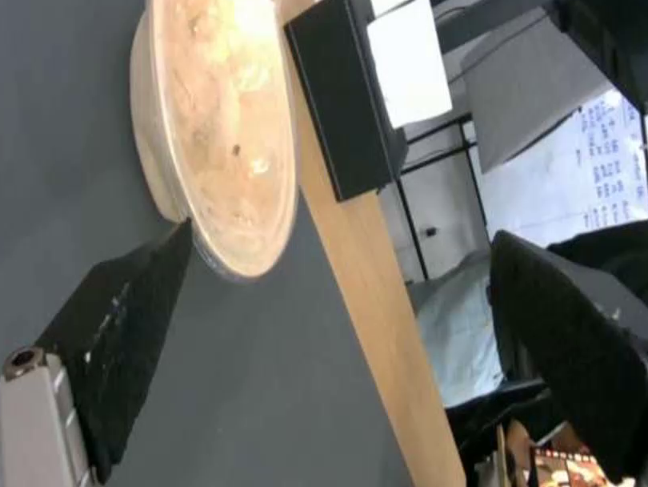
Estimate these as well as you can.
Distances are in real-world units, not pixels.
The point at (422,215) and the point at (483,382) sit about 201 cm from each other.
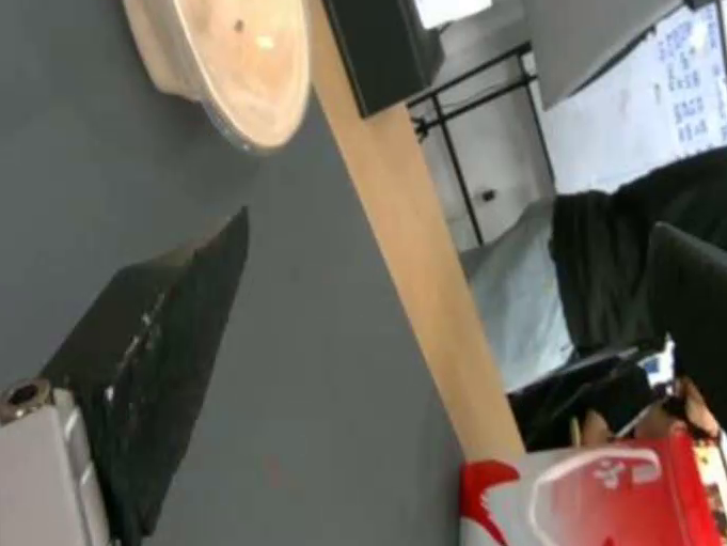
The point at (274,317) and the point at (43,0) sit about 21 cm from each other.
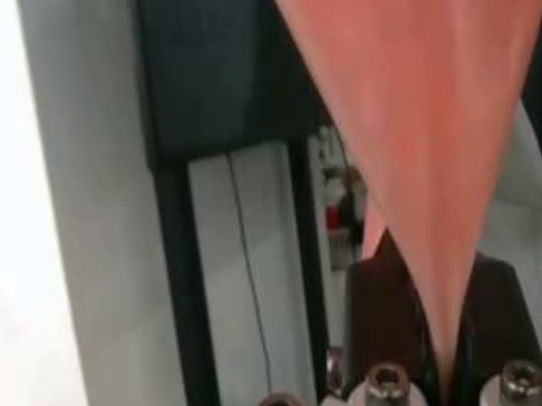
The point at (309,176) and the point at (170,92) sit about 69 cm from each other.
